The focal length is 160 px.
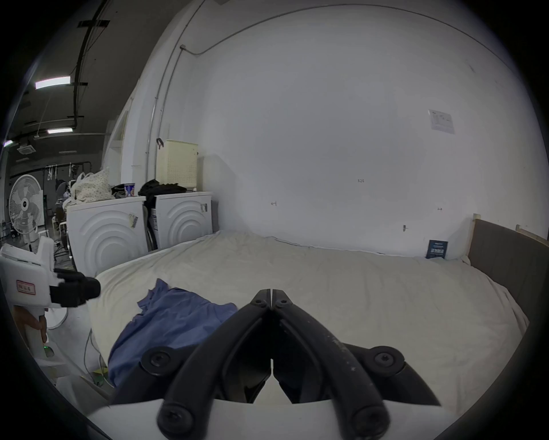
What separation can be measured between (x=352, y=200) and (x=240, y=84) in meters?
1.543

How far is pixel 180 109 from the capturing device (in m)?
1.648

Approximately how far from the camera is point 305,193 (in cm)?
115.4

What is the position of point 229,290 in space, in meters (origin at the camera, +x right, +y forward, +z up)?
(-0.165, 0.539, -0.254)

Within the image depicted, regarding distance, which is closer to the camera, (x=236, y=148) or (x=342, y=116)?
(x=342, y=116)

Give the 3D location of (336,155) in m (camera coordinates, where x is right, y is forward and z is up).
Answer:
(0.428, 1.009, 0.442)

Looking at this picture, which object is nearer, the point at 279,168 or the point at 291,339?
the point at 291,339

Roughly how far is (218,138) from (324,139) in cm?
105.3

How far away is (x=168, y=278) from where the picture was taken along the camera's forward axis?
565 mm

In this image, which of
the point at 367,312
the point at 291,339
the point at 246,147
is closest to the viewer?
the point at 291,339

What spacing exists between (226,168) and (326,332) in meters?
1.579

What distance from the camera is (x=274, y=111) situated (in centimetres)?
115.3

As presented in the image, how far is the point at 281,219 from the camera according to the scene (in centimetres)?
127.6

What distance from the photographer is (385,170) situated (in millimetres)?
874

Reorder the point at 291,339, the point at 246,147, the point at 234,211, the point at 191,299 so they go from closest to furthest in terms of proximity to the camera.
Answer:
the point at 291,339 → the point at 191,299 → the point at 246,147 → the point at 234,211

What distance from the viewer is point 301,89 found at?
1017 millimetres

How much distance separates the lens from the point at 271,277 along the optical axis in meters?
0.650

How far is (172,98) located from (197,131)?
2.532ft

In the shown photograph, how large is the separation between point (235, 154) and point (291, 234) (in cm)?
87.3

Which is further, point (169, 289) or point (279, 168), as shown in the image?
point (279, 168)

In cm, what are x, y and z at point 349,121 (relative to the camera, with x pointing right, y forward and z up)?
(51.9, 92.0, 68.5)

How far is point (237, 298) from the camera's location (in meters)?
0.496

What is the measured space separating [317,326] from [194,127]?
7.157 ft
